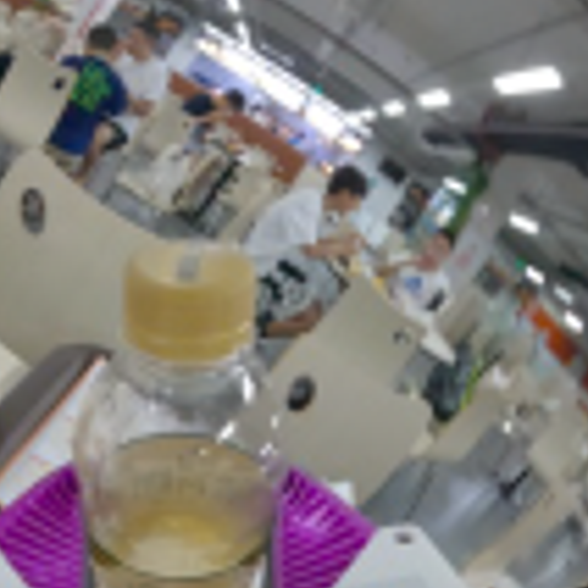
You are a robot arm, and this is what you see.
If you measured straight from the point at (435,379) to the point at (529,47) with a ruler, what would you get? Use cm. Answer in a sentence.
The Euclidean distance from the point at (435,379) to the point at (529,47) measures 356.4cm.
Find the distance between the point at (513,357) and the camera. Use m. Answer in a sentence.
Measured from the camera, the point at (513,357) is 6.420m away.
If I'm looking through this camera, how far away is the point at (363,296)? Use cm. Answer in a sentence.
The depth of the point at (363,296) is 175.5cm.
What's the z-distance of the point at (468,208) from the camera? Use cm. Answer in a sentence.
Relative to the camera, the point at (468,208) sits at a depth of 679.7cm.
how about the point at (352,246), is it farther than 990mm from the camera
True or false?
true
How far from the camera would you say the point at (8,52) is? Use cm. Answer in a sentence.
The camera sees the point at (8,52) at a depth of 214.6cm.
